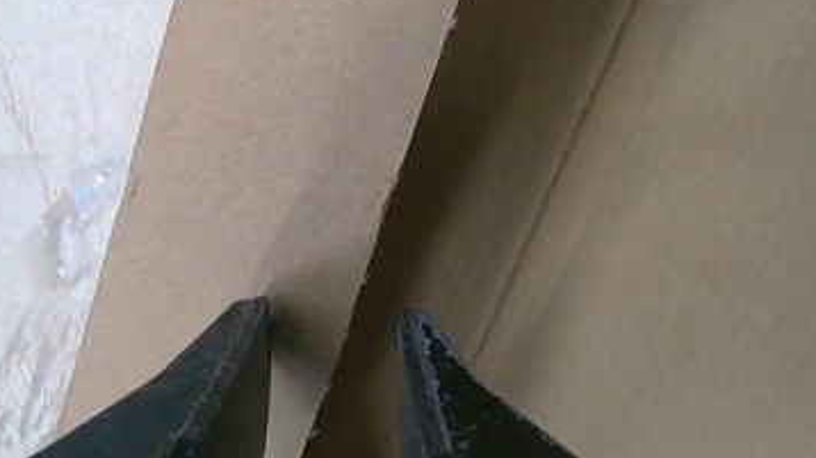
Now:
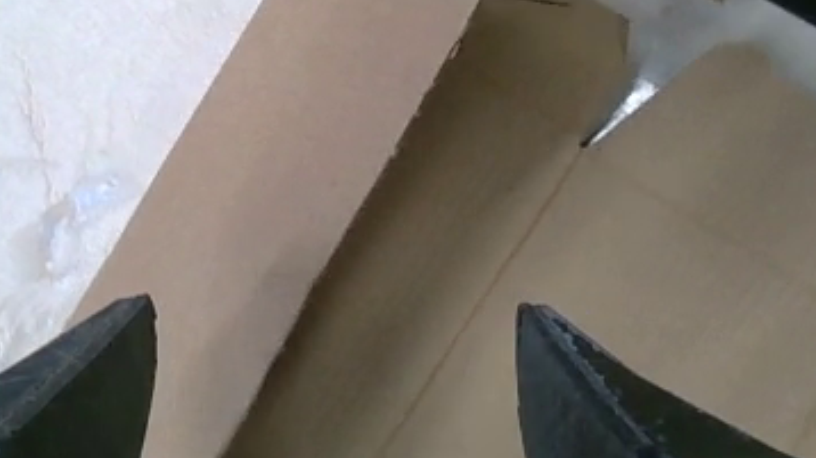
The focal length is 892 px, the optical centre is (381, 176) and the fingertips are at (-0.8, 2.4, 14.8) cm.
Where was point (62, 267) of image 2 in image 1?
[74, 272]
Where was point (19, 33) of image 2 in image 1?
out of view
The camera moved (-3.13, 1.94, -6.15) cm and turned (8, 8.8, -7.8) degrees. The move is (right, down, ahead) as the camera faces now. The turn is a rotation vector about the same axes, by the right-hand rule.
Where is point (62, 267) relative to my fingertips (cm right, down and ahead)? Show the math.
Match in image 1: (74, 272)
Lens distortion: small
Without the rotation = (74, 272) rotated by (-8, -8.8, 7.8) degrees = (-119, 355)
Disparity in x = -119 − 62 = -181 px
Pixels from centre = -119 − 381 = -500 px
Depth = (focal length × move right − pixels from centre × move ahead) ÷ disparity = (892 × (-3.13) − (-500) × (-6.15)) ÷ (-181) = (-2791.96 − 3075) ÷ (-181) = -5866.96 ÷ (-181) = 32.4 cm
Right of the camera = (x − centre x) × depth ÷ focal length = (62 − 381) × 32.4 ÷ 892 = -11.6 cm
Down from the camera = (y − centre y) × depth ÷ focal length = (267 − 176) × 32.4 ÷ 892 = 3.3 cm
Offset = (right, down, depth) − fingertips = (-11.6, 3.3, 32.4) − (-0.8, 2.4, 14.8) = (-10.8, 0.9, 17.6) cm
If I closed now, would that point be between the fingertips? no
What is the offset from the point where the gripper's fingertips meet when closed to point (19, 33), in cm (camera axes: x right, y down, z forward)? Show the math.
Match in image 1: out of view, so can't triangulate
Estimated depth ≈ 34.1 cm
Right of the camera ≈ -14.0 cm
Down from the camera ≈ -5.5 cm
Offset = (right, down, depth) − fingertips = (-14.0, -5.5, 34.1) − (-0.8, 2.4, 14.8) = (-13.2, -7.9, 19.3) cm
If I closed now, would that point be between the fingertips? no
